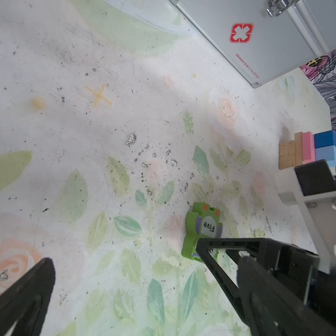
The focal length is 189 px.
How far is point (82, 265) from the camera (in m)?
0.18
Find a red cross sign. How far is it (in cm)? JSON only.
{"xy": [241, 32], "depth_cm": 32.2}
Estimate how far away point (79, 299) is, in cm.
17.7
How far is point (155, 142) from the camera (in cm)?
25.0
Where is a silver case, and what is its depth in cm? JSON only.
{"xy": [286, 49], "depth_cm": 32.6}
